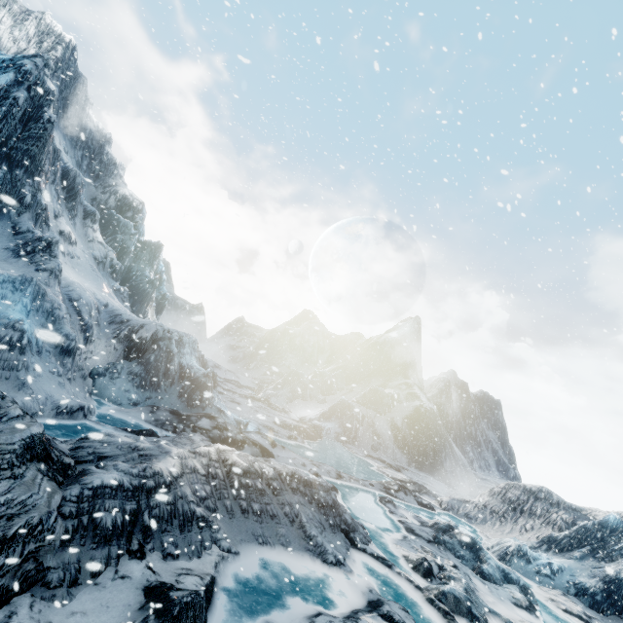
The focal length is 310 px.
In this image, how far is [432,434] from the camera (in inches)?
2018

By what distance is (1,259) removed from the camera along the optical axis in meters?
17.6

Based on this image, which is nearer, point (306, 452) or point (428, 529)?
point (428, 529)

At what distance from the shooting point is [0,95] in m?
20.1

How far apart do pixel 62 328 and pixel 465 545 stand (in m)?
23.9

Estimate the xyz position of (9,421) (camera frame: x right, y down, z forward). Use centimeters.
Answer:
(-675, 245, 696)

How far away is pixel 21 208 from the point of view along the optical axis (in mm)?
20891

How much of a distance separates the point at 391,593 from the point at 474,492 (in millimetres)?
48098

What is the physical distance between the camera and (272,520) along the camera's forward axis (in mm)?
10844

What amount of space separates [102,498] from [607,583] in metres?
26.4

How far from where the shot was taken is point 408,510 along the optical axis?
22.1m

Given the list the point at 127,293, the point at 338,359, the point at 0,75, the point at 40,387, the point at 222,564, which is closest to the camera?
the point at 222,564

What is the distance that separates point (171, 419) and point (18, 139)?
21.6 m

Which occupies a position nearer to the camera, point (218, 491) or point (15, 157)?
point (218, 491)

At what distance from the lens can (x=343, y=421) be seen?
4738 cm

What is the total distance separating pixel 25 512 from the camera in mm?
5723

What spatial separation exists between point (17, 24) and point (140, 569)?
45594mm

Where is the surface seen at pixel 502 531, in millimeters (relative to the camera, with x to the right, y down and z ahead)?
(15572, 17870, 25359)

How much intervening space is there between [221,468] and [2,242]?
19874 millimetres

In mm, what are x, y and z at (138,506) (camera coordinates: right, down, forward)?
(-4251, 4802, 7664)

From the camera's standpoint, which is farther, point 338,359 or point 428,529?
point 338,359

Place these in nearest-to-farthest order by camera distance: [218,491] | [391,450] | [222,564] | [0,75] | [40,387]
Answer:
1. [222,564]
2. [218,491]
3. [40,387]
4. [0,75]
5. [391,450]

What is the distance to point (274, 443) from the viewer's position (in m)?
22.7
